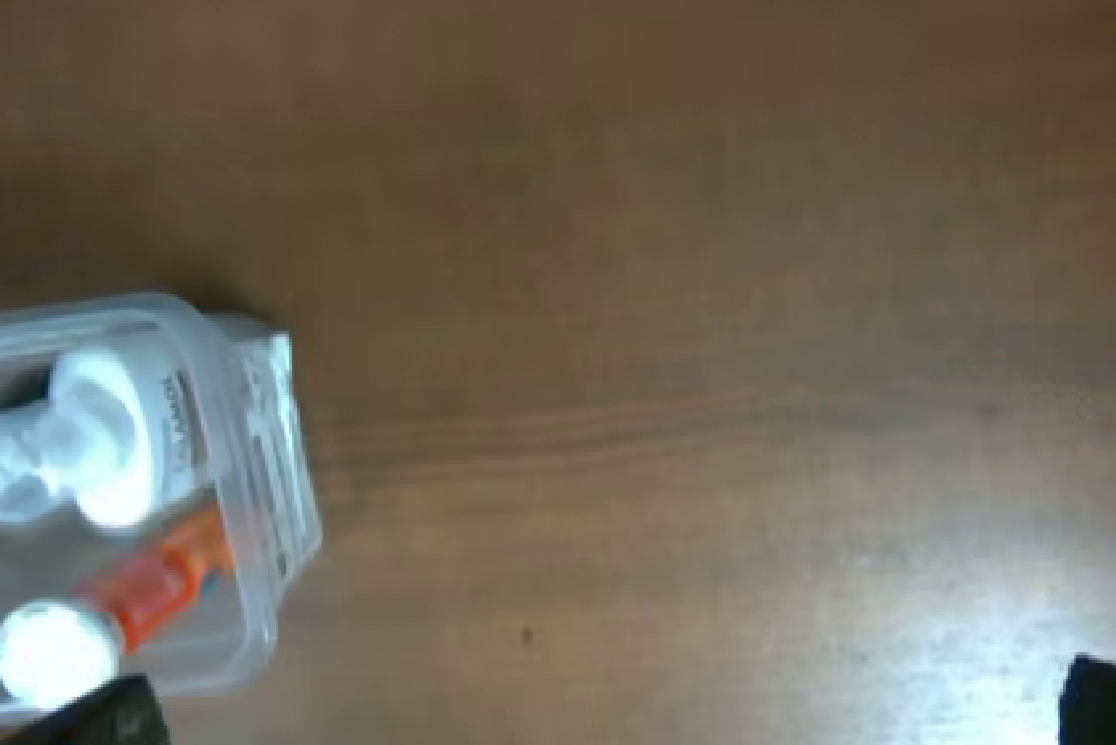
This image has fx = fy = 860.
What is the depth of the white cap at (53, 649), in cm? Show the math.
Real span ≈ 3.6 cm
Opposite edges: (2, 675), (111, 621)
Span in the image = √((111 − 2)² + (675 − 621)²) = 122 px
Distance from the camera = focal length × real span ÷ span in the image = 860 × 3.6 ÷ 122 = 25.4 cm
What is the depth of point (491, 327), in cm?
37.0
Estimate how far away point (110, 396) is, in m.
0.27
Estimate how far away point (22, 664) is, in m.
0.25
